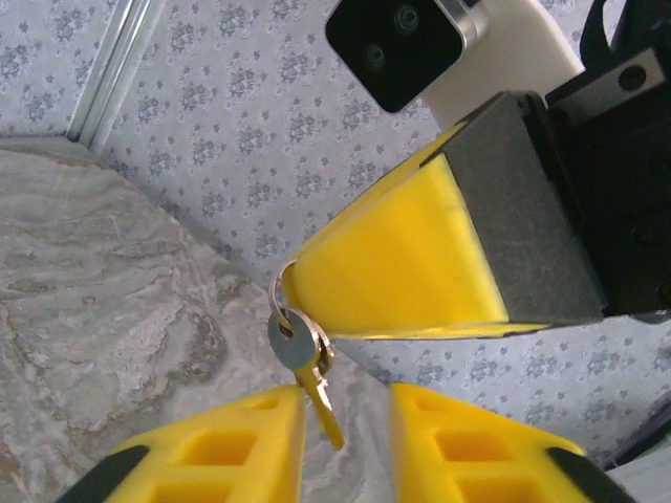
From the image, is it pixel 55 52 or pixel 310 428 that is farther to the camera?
pixel 55 52

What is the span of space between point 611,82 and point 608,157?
1.6cm

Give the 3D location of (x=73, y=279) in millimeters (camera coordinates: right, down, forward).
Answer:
(-280, 30, 441)

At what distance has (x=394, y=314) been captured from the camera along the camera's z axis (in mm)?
77

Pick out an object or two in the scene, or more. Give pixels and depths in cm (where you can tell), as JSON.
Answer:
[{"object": "key ring", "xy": [280, 304]}, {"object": "silver key", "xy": [285, 340], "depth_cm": 9.0}, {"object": "brass key", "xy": [320, 402]}]

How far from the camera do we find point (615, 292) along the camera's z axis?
0.10 meters

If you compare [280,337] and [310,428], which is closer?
[280,337]

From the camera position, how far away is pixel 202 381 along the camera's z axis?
442 mm

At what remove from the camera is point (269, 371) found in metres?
0.52

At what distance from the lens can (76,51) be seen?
1.977 ft

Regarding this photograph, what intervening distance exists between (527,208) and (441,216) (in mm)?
27

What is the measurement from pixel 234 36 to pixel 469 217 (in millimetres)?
640

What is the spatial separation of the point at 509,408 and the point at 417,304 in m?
0.68

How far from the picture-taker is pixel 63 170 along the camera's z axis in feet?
1.87

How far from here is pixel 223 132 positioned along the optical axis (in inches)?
25.47

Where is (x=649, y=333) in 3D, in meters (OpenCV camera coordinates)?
(0.453, 0.118, 0.583)

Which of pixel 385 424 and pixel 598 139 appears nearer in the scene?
pixel 598 139

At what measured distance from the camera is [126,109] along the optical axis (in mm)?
675
